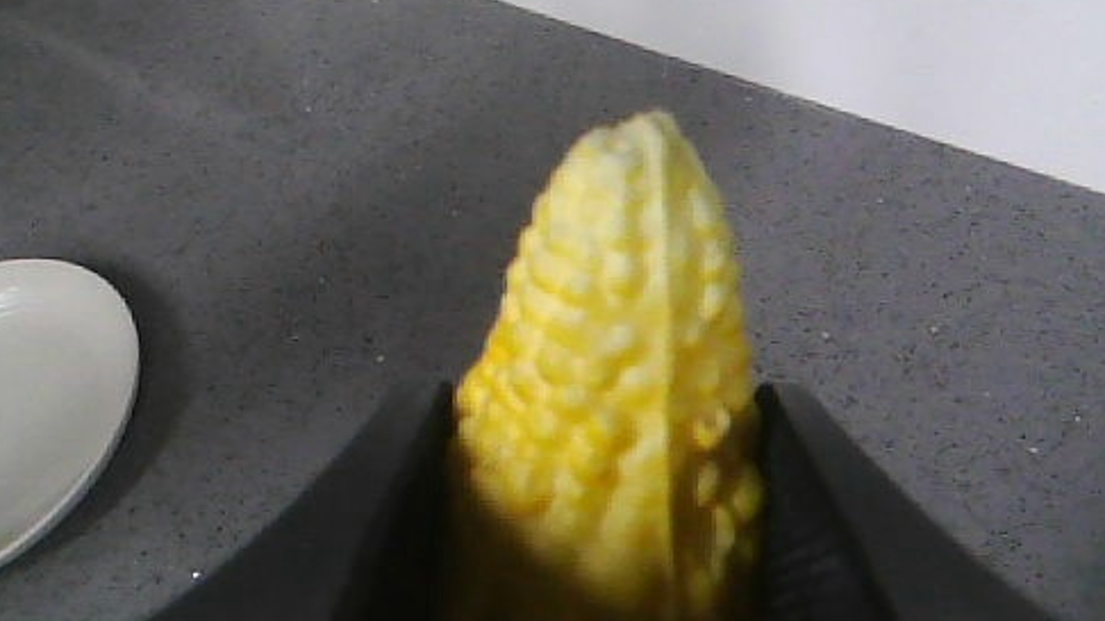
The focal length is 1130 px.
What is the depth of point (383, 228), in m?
0.66
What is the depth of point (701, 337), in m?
0.10
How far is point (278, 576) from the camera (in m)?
0.08
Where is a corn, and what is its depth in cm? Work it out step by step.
Location: (603, 476)
Edge pixels: (455, 439), (753, 439)
Apparent size = 753 − 455 = 298 px
Real size ≈ 2.9 cm
Depth = focal length × real size / apparent size = 1130 × 2.9 / 298 = 11.0 cm
